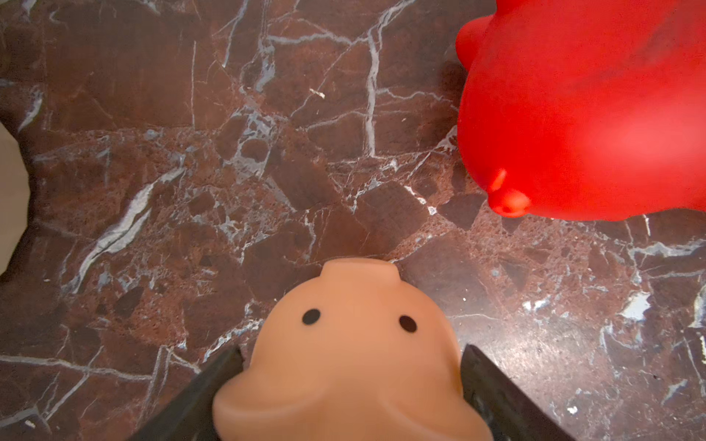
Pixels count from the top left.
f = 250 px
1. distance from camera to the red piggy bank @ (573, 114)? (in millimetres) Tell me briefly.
The camera sees the red piggy bank @ (573, 114) at a depth of 84 millimetres.
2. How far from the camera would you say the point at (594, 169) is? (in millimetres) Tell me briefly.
In this image, the depth of the point at (594, 169) is roughly 89 millimetres.
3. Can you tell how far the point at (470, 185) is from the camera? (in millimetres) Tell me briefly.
From the lens, the point at (470, 185) is about 171 millimetres away.
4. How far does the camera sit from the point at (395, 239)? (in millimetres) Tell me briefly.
The distance between the lens and the point at (395, 239) is 175 millimetres.
